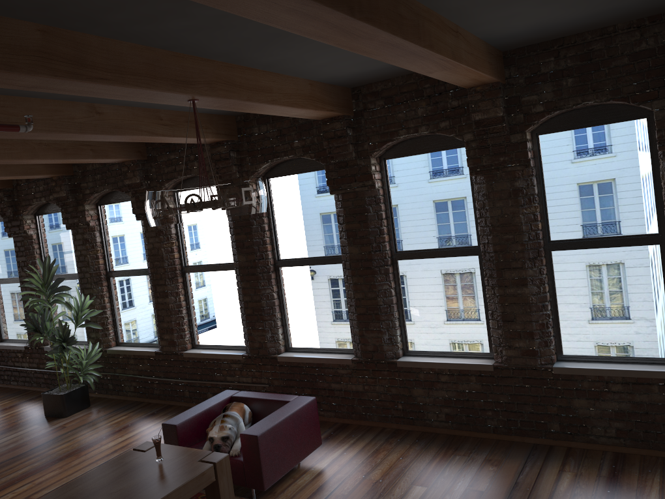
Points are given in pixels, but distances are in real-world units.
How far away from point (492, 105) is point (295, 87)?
1636mm

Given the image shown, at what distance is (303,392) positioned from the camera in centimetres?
640

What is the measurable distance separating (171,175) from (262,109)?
2.72 metres

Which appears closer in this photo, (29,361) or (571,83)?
(571,83)

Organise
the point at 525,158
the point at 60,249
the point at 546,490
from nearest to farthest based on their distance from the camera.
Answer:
1. the point at 546,490
2. the point at 525,158
3. the point at 60,249

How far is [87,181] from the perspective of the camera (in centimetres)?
774

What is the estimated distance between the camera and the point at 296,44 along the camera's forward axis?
12.3 feet

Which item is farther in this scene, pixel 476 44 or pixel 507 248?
pixel 507 248

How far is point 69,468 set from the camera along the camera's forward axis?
5.92m

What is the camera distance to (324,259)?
6.21 meters

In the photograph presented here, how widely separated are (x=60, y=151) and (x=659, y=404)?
6.10m

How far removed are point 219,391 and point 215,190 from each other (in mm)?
4114

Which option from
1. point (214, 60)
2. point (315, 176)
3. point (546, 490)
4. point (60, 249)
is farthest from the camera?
point (60, 249)

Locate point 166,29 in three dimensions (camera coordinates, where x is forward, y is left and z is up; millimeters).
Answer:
(3150, 920, 1218)

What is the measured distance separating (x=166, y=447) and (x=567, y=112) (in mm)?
4264

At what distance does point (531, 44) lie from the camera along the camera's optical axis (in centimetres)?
463

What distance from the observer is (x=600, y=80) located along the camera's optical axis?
14.6 feet

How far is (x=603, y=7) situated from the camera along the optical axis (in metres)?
3.82

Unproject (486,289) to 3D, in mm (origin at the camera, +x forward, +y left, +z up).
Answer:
(5255, -1397, -359)

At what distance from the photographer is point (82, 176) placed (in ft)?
25.5

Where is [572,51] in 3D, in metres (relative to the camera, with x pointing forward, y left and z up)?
(4.50, -1.90, 1.56)

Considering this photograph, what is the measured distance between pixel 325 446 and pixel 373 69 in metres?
3.53

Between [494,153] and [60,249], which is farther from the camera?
[60,249]
